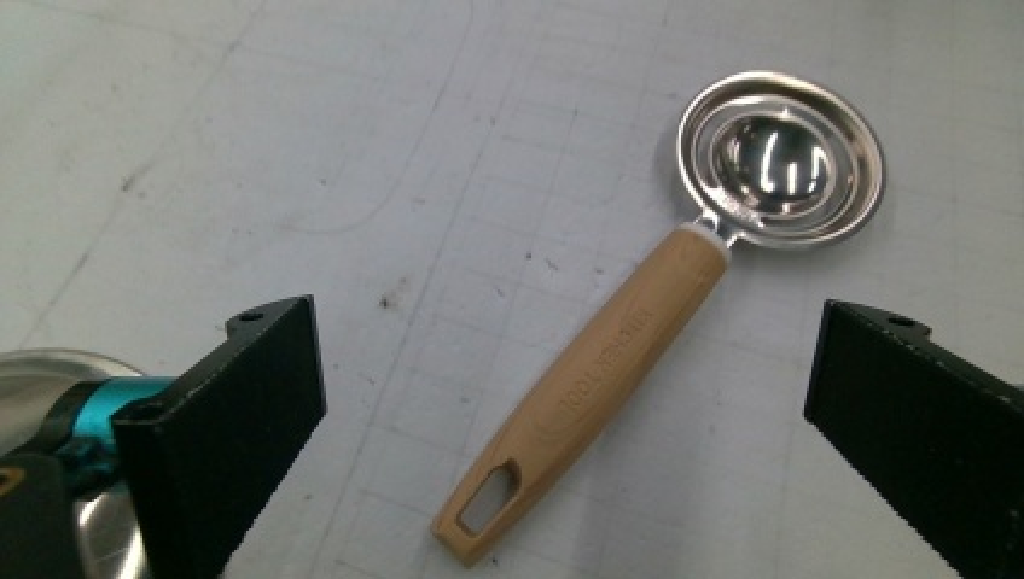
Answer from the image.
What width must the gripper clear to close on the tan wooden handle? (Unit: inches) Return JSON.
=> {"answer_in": 1}
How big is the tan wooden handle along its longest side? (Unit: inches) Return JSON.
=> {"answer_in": 5}
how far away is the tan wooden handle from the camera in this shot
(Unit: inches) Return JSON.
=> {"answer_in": 6}
